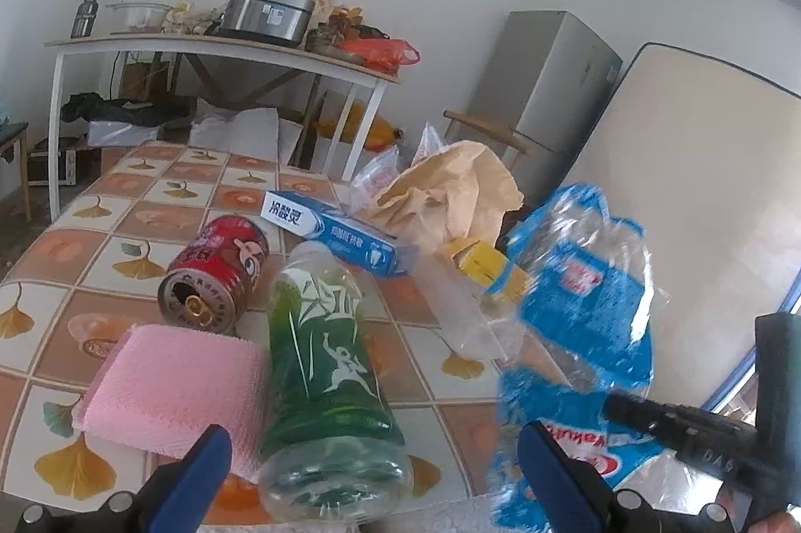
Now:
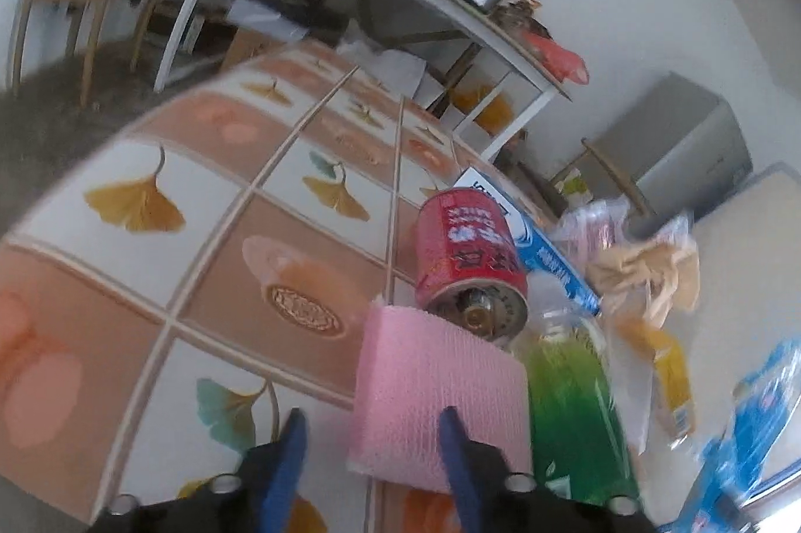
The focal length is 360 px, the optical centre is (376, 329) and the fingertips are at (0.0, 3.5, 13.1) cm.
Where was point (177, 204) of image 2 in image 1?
[29, 314]
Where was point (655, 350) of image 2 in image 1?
[459, 257]
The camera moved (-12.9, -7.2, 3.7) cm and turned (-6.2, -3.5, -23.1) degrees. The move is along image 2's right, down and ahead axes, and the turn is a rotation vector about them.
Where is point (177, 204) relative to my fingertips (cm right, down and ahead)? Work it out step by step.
Match in image 1: (29, 314)
Lens distortion: too large to triangulate
Estimated depth ≈ 15.2 cm
Right of the camera ≈ -9.9 cm
Down from the camera ≈ -6.2 cm
From the fingertips = (right, down, depth) - fingertips = (-9.9, -6.2, 15.2) - (0.0, 3.5, 13.1) = (-9.9, -9.7, 2.1) cm
If I closed now, would that point be between the fingertips? no
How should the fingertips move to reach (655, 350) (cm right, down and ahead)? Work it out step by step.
Match in image 1: (459, 257)
Lens distortion: too large to triangulate
Estimated depth ≈ 23.6 cm
Right of the camera ≈ 23.6 cm
Down from the camera ≈ 1.8 cm
From the fingertips = (right, down, depth) - fingertips = (23.6, 1.8, 23.6) - (0.0, 3.5, 13.1) = (23.6, -1.7, 10.5) cm
If I closed now, would that point be between the fingertips? no
